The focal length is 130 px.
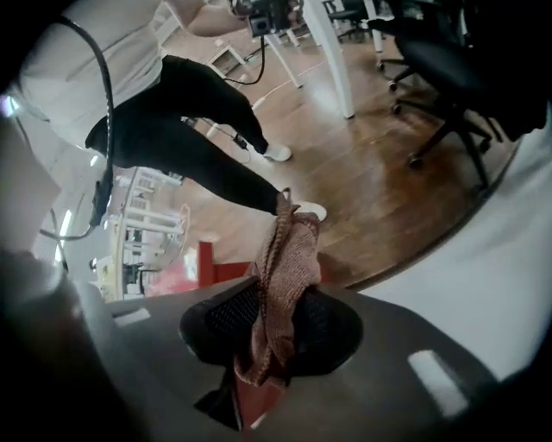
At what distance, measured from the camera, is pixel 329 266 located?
0.691 metres

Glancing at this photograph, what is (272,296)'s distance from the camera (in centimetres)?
8.6

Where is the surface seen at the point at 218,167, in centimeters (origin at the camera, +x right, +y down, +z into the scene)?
(-19.1, -17.0, 39.4)

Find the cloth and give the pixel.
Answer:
(289, 258)

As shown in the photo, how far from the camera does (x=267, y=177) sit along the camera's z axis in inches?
40.75

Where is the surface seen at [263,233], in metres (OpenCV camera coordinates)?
(-0.099, 0.107, 0.979)

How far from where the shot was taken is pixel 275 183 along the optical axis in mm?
982

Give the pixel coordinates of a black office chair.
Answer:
(448, 69)

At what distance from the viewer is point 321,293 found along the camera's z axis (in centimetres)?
7.1

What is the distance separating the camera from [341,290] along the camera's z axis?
72mm

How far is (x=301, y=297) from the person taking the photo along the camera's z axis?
0.082 m

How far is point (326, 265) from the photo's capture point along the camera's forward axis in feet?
2.292
